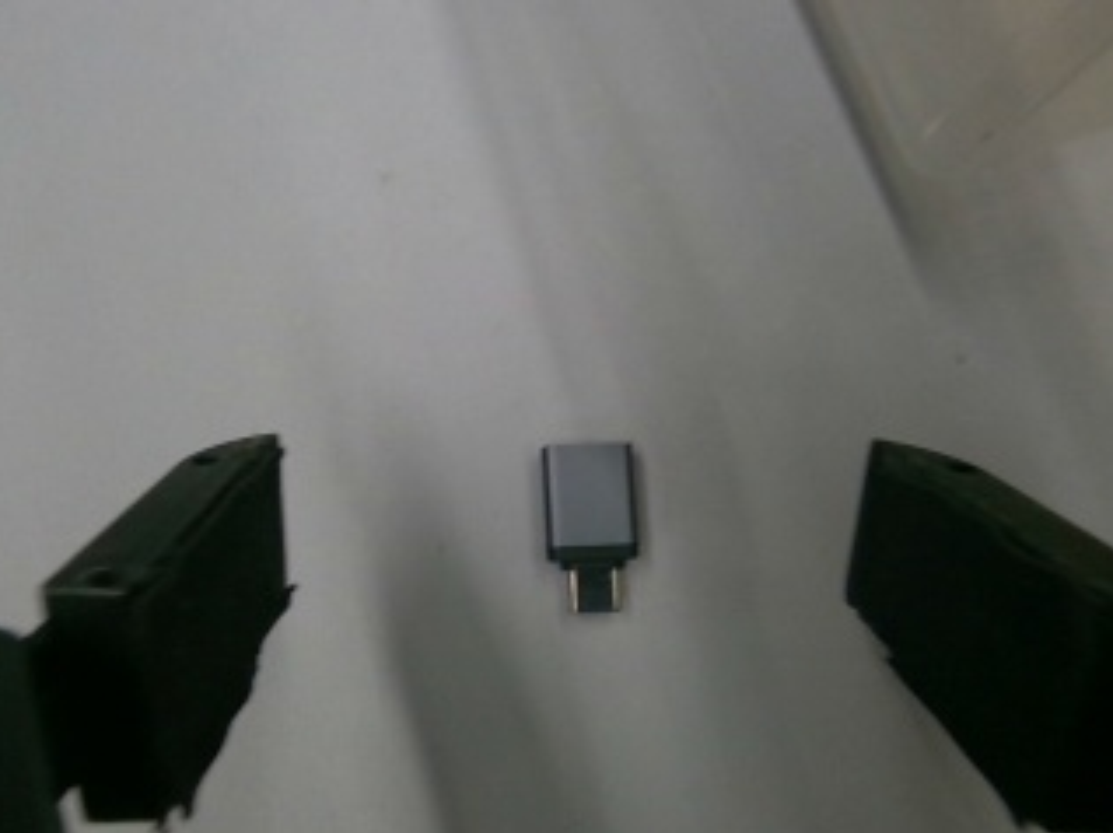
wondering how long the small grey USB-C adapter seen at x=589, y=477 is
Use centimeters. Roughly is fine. 3 centimeters
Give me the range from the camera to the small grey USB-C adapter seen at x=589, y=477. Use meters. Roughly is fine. 0.12 meters
